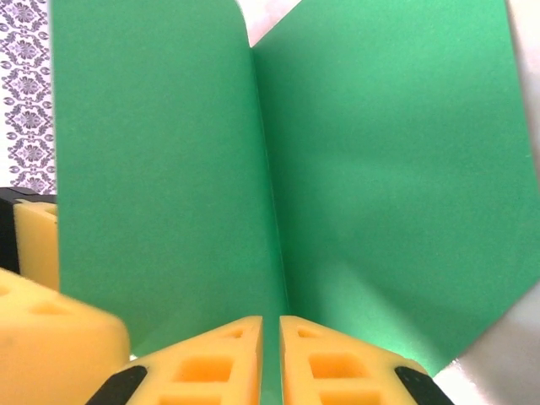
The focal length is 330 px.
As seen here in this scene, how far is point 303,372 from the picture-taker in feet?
0.202

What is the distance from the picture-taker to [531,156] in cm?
7.3

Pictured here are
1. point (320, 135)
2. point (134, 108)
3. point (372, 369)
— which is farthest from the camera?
point (320, 135)

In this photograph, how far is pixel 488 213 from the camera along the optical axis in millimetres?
79

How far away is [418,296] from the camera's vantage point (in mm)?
93

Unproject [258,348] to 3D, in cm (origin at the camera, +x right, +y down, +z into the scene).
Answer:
(-0.3, 3.3, 7.6)

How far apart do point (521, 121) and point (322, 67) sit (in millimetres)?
62

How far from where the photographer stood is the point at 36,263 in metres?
0.094

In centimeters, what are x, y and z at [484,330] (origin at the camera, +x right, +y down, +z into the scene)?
(5.4, 3.1, 8.3)

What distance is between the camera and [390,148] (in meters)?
0.096

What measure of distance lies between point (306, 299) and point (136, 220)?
0.233 ft

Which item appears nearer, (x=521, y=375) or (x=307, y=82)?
(x=521, y=375)

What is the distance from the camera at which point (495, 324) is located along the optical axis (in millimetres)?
80

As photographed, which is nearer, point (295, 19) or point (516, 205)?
point (516, 205)

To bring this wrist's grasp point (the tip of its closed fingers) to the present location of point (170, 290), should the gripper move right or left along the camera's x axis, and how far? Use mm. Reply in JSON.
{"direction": "left", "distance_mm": 27}

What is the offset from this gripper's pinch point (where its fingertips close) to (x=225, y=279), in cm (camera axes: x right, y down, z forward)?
(-1.4, -1.3, 0.8)

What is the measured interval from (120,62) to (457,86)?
0.282 feet

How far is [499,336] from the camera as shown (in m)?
0.080

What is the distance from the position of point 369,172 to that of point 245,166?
43 mm

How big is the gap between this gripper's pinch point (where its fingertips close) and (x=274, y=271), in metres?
0.033

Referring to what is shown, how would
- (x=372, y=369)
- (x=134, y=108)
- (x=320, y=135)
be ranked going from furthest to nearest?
1. (x=320, y=135)
2. (x=134, y=108)
3. (x=372, y=369)

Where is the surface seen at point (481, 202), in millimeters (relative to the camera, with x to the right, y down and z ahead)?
(51, -1, 80)

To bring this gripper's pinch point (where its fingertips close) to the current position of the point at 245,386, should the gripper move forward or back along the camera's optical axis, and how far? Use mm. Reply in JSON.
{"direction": "back", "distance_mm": 36}

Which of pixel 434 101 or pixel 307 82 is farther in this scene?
pixel 307 82

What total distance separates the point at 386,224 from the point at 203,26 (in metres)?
0.088

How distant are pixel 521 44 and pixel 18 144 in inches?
26.41

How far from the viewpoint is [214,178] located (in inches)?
4.15
